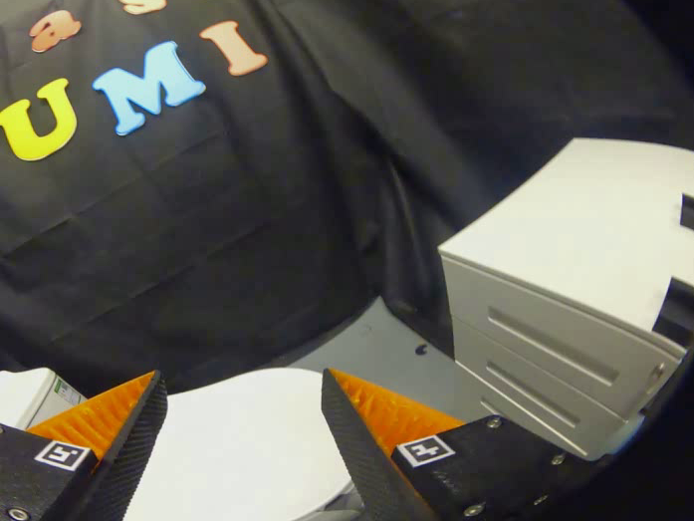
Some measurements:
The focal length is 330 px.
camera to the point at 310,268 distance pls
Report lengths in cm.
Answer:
Its depth is about 121.1 centimeters.
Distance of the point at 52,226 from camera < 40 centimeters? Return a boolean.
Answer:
false
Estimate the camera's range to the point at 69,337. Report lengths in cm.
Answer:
About 81.5 centimeters from the camera.
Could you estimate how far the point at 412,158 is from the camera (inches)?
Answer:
38.9 inches or so.
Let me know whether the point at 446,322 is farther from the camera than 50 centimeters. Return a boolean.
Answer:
true
